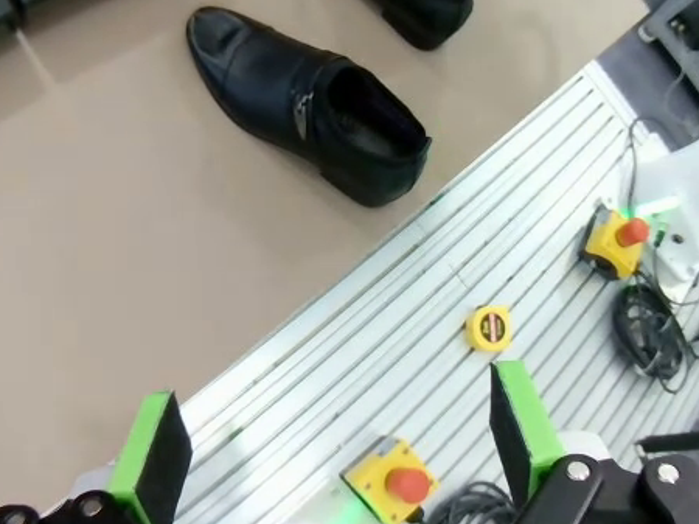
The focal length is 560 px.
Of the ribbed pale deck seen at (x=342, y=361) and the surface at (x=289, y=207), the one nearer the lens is the surface at (x=289, y=207).
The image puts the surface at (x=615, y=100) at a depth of 0.940 m.
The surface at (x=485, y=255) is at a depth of 0.761 m.
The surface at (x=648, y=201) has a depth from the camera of 0.837 m.
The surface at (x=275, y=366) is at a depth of 0.633 m.
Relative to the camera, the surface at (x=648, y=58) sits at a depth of 2.314 m.
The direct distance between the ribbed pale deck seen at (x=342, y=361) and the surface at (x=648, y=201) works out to 0.571 m.
